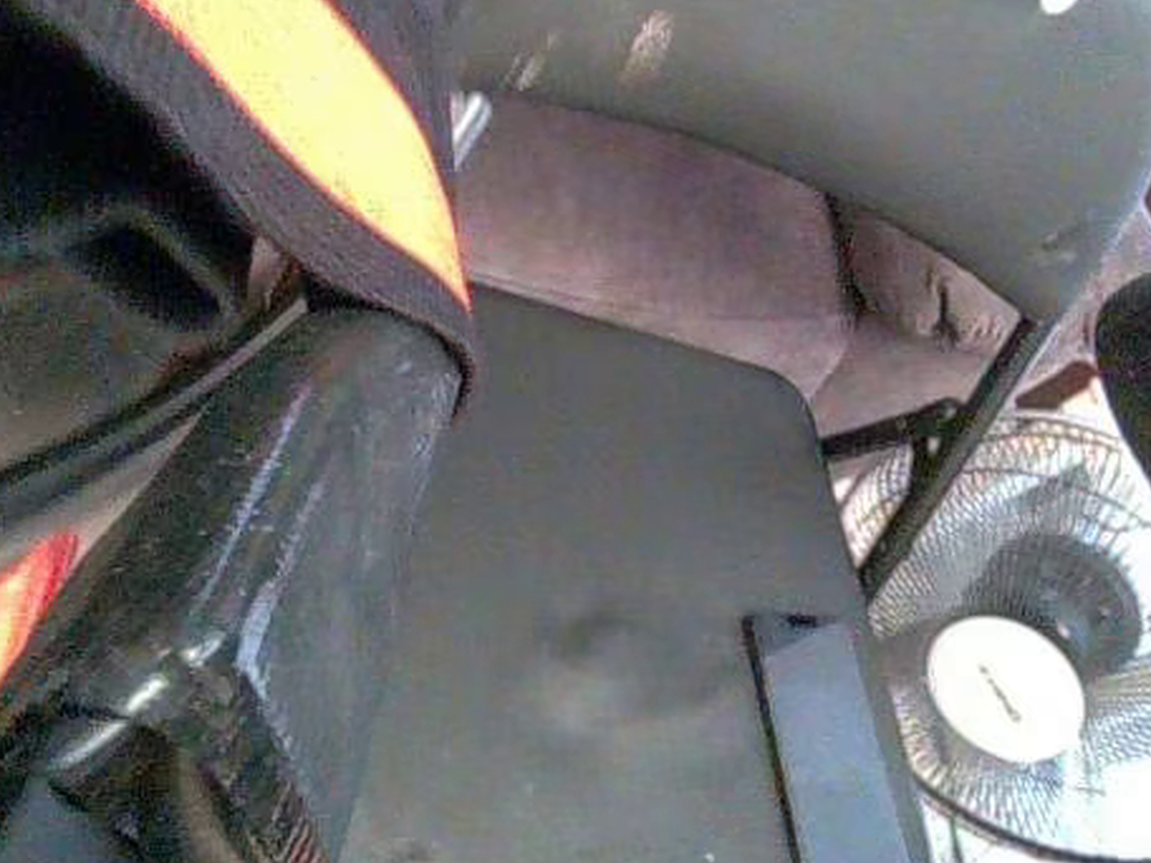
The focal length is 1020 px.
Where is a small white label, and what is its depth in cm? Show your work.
Pixel: (1003, 682)
Edge pixels: (945, 628), (1067, 750)
Span in the image = sqrt((1067 - 945)**2 + (750 - 628)**2) = 173 px
Actual span ~ 13.0 cm
Depth = focal length * actual span / span in the image = 1020 * 13.0 / 173 = 76.6 cm
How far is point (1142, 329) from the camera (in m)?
0.10
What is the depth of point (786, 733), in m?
0.59
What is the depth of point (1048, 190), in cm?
60.1
